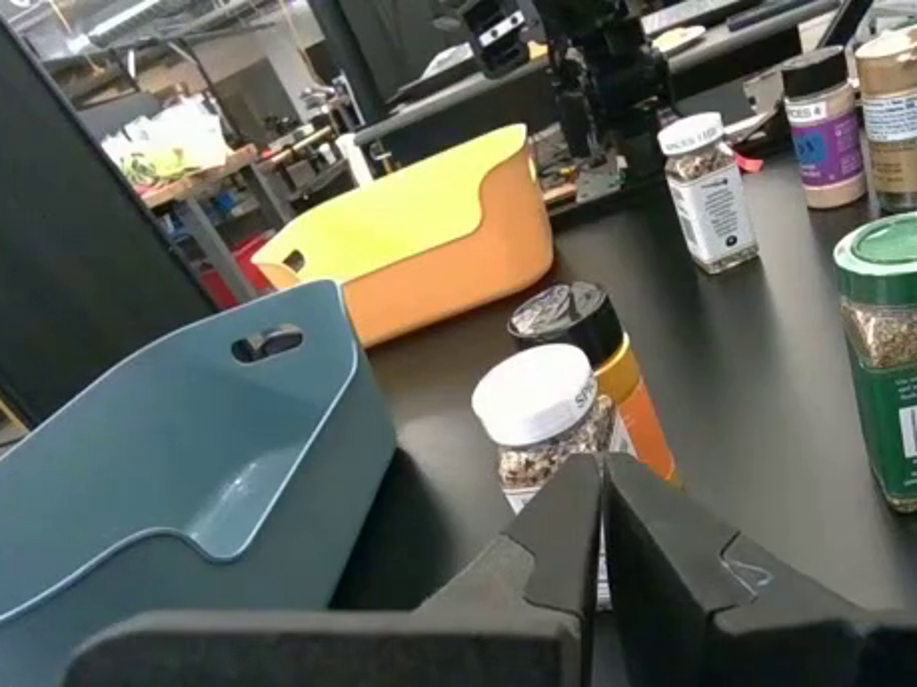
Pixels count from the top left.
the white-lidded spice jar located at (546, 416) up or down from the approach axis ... down
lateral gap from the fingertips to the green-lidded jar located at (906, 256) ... 106 millimetres to the right
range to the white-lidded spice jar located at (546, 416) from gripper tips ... 109 millimetres
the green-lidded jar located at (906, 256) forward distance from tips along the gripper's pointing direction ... 109 millimetres
